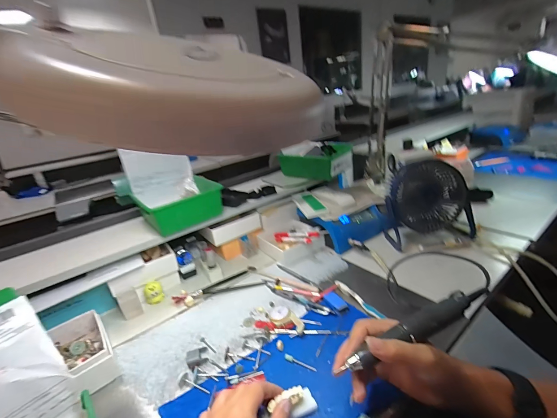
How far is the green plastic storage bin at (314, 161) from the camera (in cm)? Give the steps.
Endpoints: (277, 161), (352, 161)
Actual size ≈ 21.3 cm
Apparent size = 352 − 277 = 75 px
Focal length ≈ 280 px
Depth = focal length × actual size ÷ apparent size = 280 × 21.3 ÷ 75 = 79.5 cm
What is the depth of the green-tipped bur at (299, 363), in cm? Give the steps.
Endpoints: (284, 354), (316, 371)
Actual size ≈ 5.2 cm
Apparent size = √((316 − 284)² + (371 − 354)²) = 36 px
Depth = focal length × actual size ÷ apparent size = 280 × 5.2 ÷ 36 = 40.4 cm
